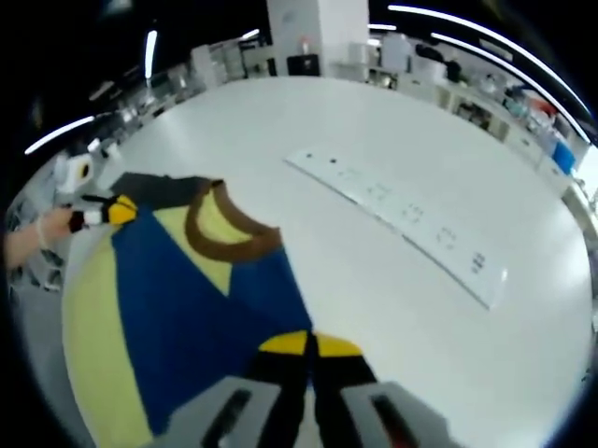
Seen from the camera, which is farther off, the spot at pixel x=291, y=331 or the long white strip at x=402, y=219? It's the long white strip at x=402, y=219.
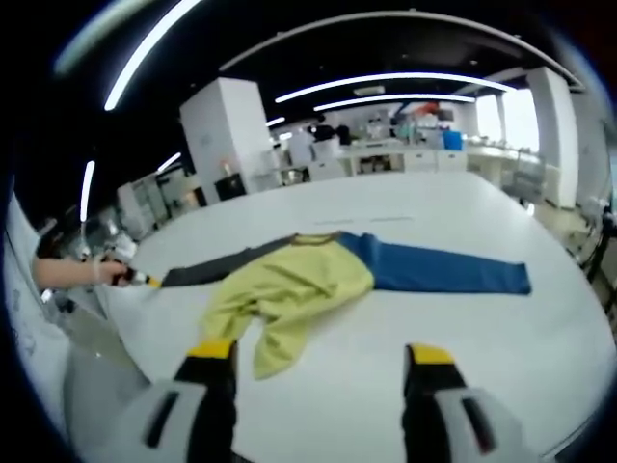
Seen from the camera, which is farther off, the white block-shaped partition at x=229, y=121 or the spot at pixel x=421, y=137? It's the spot at pixel x=421, y=137.
